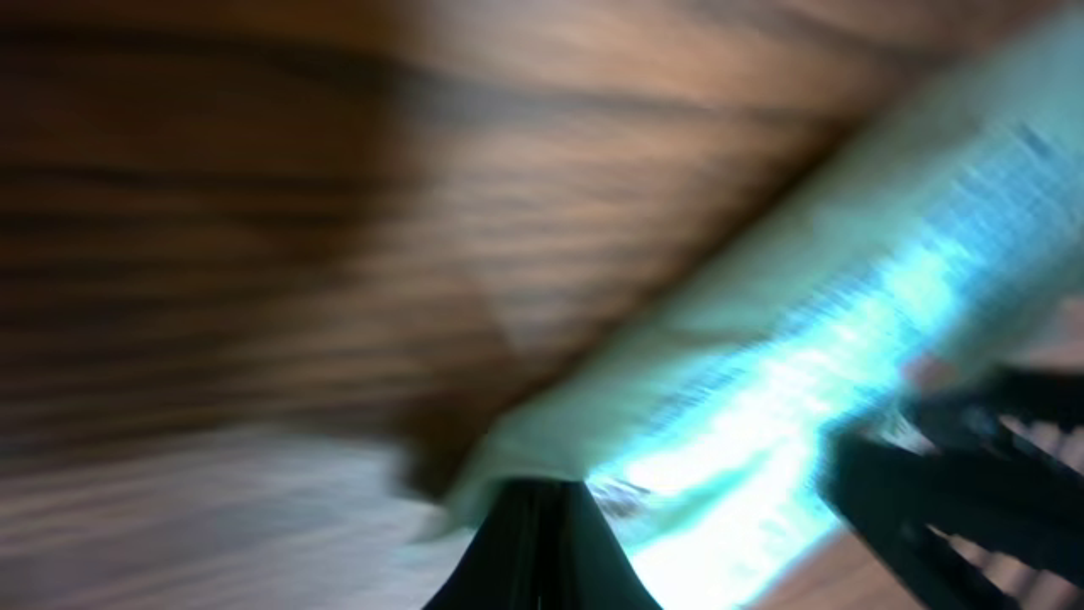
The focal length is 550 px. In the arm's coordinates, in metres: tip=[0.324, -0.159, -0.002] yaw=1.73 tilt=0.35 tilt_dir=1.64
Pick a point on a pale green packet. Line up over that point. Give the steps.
Pale green packet: pixel (908, 265)
Spot straight below the gripper: (523, 469)
Gap right in the image ≈ 0.080 m
Gap up in the image ≈ 0.032 m
Image right, in the arm's axes = (cos(yaw), sin(yaw)) = (cos(1.73), sin(1.73)) = (-0.159, 0.987)
Image up, in the arm's axes = (-sin(yaw), cos(yaw)) = (-0.987, -0.159)
Move = gap right * image right + gap up * image up = 0.080 * (-0.159, 0.987) + 0.032 * (-0.987, -0.159) = (-0.044, 0.074) m
Target = tip + move = (0.324, -0.159) + (-0.044, 0.074) = (0.280, -0.085) m
Length of the move = sqrt((-0.044)^2 + 0.074^2) = 0.086 m
Lined up already (within 0.02 m)? 0.086 >= 0.02, so no
